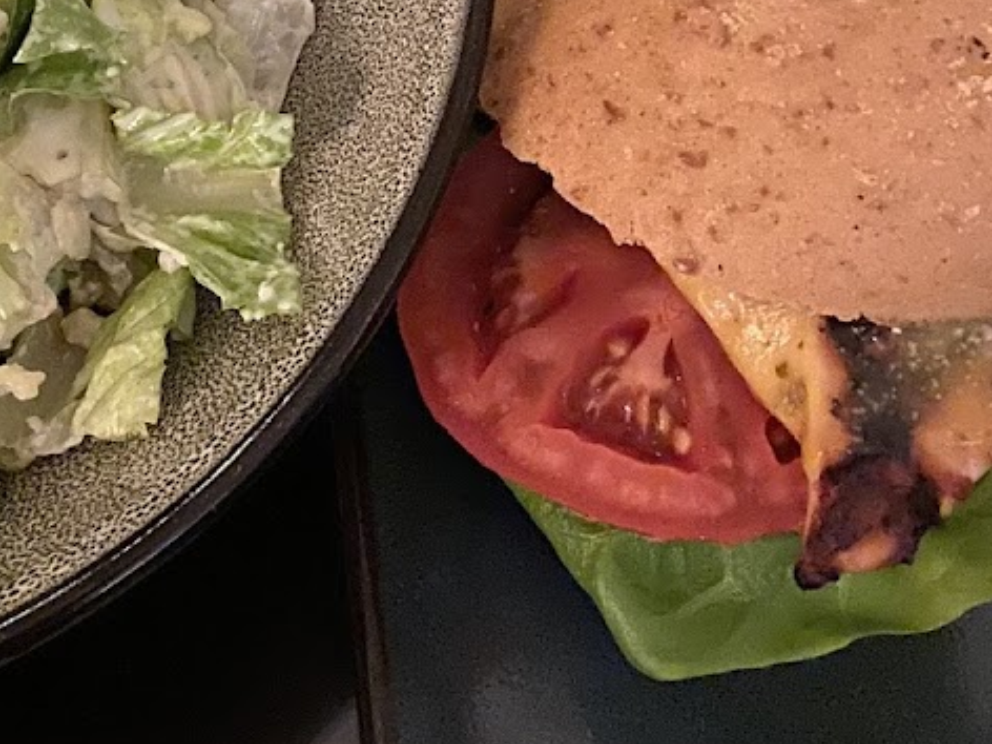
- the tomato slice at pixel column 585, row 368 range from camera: 46.5 cm
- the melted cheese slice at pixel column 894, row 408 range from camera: 44.2 cm
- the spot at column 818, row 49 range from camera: 43.4 cm
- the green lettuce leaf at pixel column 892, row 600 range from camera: 44.9 cm
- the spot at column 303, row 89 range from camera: 44.6 cm
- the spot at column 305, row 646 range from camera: 45.6 cm
